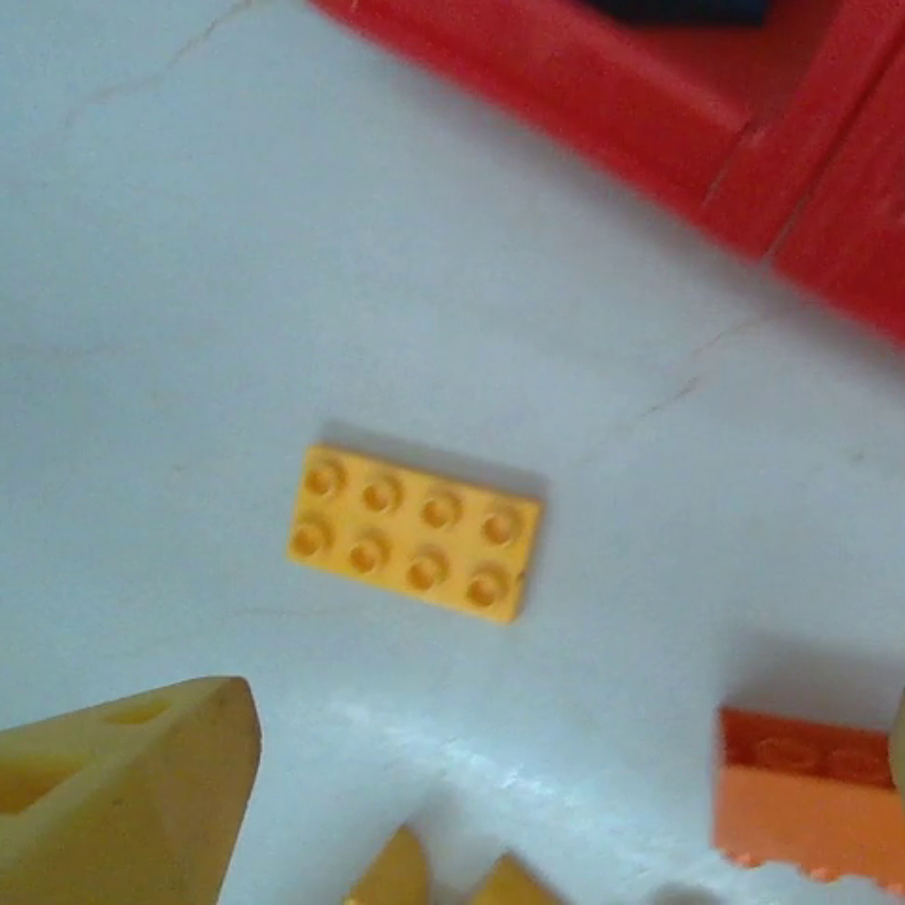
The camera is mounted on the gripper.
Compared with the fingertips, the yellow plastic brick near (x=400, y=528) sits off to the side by 2in left.
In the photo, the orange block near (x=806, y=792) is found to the right of the gripper.
